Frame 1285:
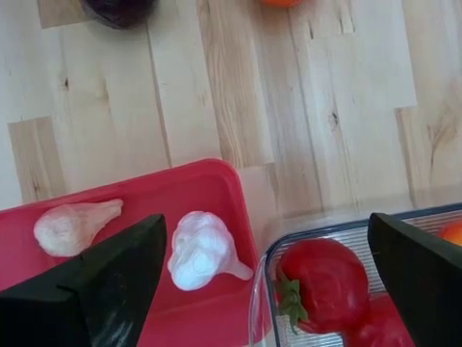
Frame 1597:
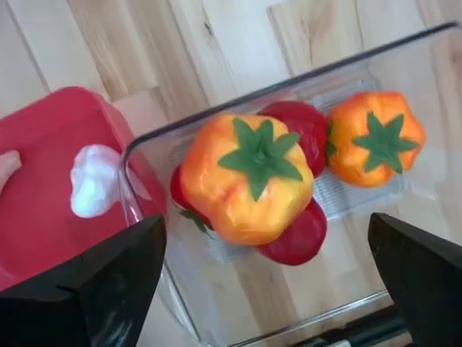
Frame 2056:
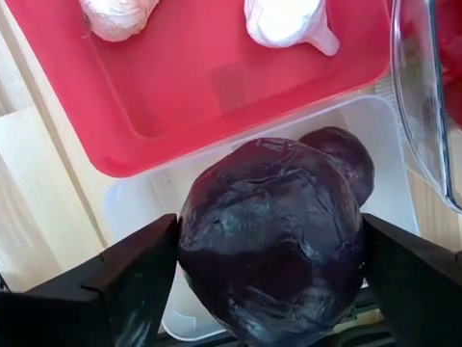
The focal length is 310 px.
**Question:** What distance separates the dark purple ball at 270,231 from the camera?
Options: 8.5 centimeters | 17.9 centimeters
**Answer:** 8.5 centimeters

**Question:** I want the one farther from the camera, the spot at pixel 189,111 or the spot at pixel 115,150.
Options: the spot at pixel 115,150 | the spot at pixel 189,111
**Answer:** the spot at pixel 189,111

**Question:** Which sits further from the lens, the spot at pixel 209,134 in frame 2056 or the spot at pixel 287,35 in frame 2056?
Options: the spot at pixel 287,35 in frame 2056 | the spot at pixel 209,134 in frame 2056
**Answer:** the spot at pixel 209,134 in frame 2056

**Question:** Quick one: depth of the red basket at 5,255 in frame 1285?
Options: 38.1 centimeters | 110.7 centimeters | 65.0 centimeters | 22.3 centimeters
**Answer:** 22.3 centimeters

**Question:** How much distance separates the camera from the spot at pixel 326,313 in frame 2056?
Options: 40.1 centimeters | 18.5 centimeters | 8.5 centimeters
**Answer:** 8.5 centimeters

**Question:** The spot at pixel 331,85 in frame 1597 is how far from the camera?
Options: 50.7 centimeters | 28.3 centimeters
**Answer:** 28.3 centimeters

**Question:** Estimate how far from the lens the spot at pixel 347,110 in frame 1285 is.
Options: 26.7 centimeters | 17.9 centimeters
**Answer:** 26.7 centimeters

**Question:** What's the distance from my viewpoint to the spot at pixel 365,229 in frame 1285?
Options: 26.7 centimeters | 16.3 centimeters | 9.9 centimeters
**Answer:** 26.7 centimeters

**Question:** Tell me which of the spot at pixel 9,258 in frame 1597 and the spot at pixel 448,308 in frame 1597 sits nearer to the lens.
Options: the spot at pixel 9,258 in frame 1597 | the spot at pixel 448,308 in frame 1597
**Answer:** the spot at pixel 448,308 in frame 1597

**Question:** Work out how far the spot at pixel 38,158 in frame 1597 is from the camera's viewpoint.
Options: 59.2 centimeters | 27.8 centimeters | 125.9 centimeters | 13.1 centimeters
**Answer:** 27.8 centimeters

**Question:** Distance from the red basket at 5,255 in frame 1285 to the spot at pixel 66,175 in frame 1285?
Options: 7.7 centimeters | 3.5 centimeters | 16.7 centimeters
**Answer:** 7.7 centimeters

